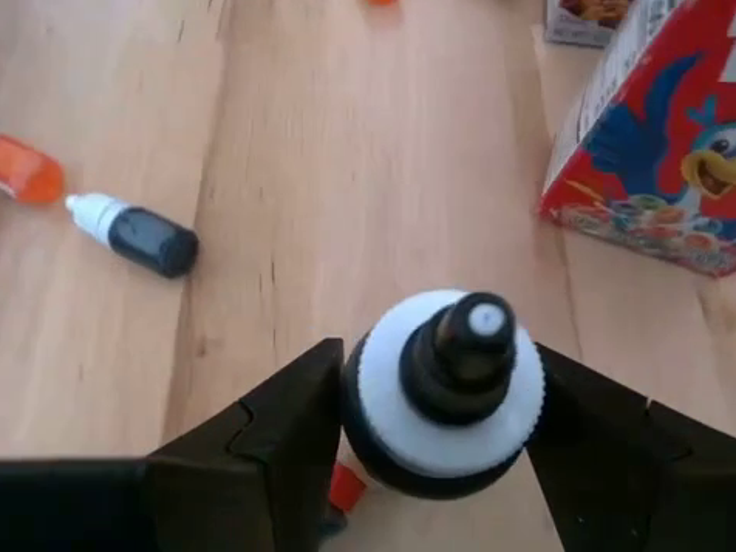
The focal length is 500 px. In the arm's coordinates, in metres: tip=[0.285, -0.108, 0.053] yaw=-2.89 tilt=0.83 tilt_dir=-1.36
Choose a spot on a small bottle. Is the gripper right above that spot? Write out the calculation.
Small bottle: at (17, 167)
Going straight down, the gripper lands at: (430, 365)
Gap right in the image ≈ -0.137 m
Gap up in the image ≈ 0.081 m
Image right, in the arm's axes = (cos(yaw), sin(yaw)) = (cos(-2.89), sin(-2.89)) = (-0.969, -0.249)
Image up, in the arm's axes = (-sin(yaw), cos(yaw)) = (0.249, -0.969)
Move = gap right × image right + gap up × image up = -0.137 × (-0.969, -0.249) + 0.081 × (0.249, -0.969) = (0.153, -0.044) m
Target = tip + move = (0.285, -0.108) + (0.153, -0.044) = (0.438, -0.152) m
Length of the move = √(0.153² + (-0.044)²) = 0.159 m
Lined up (within 0.02 m)? 0.159 ≥ 0.02, so no
